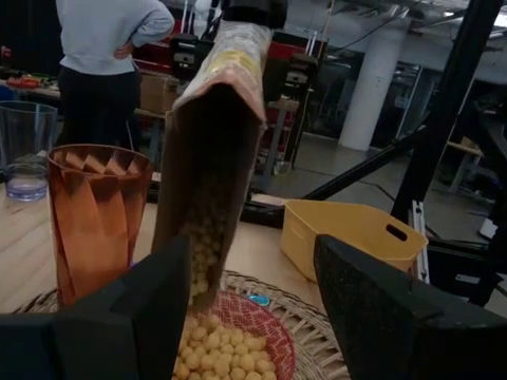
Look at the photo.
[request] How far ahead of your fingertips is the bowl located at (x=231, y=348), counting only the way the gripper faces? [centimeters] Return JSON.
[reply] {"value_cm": 10.3}
